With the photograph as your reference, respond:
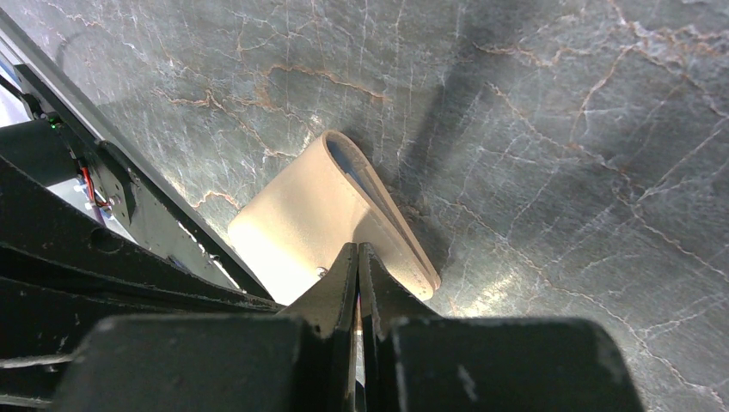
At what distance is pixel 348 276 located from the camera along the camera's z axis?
10.4cm

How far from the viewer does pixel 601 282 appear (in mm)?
111

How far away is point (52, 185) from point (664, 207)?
46.6 centimetres

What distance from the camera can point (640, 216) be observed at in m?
0.097

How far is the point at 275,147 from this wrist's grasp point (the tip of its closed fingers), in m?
0.070

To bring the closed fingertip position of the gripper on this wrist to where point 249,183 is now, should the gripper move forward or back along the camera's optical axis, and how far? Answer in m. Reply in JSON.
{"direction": "forward", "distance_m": 0.062}

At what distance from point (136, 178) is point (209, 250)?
0.102m

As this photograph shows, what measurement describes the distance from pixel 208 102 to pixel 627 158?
191 mm

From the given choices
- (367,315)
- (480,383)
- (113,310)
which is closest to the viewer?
(480,383)

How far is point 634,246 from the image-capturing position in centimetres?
10.1

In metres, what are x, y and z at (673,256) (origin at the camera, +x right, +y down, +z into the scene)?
(0.081, 0.013, 0.096)

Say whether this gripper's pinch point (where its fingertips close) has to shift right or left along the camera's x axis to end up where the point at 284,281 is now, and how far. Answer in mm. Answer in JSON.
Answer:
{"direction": "left", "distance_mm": 39}

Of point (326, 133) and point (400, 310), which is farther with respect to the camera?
point (326, 133)

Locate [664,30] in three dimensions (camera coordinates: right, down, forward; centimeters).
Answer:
(6.4, -3.8, 7.8)

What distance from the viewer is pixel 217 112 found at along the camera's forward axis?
0.656 ft

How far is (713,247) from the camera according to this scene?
0.294 feet

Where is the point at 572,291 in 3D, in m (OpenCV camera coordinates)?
(0.067, 0.027, 0.118)

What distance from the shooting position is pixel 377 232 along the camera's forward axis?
0.141 meters

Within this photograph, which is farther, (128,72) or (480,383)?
(128,72)

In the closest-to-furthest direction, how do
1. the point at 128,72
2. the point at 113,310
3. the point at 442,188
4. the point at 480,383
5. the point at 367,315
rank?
the point at 480,383 < the point at 367,315 < the point at 113,310 < the point at 442,188 < the point at 128,72

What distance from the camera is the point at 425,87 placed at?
0.118 m

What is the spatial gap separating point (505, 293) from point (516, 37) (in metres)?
0.086

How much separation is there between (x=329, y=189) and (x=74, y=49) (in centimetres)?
28.2

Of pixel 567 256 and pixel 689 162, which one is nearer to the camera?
pixel 689 162

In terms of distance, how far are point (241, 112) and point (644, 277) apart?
0.575ft

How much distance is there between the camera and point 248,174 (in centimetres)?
20.8

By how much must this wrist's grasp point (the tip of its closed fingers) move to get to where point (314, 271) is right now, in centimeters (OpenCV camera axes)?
(-2.2, 1.3, 2.6)
